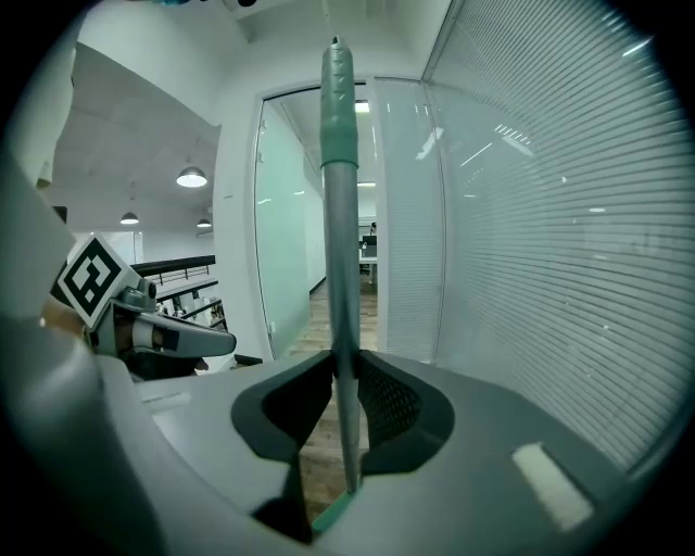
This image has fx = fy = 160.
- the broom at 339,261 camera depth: 9.4 centimetres
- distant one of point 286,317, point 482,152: point 286,317
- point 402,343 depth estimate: 114.4 centimetres
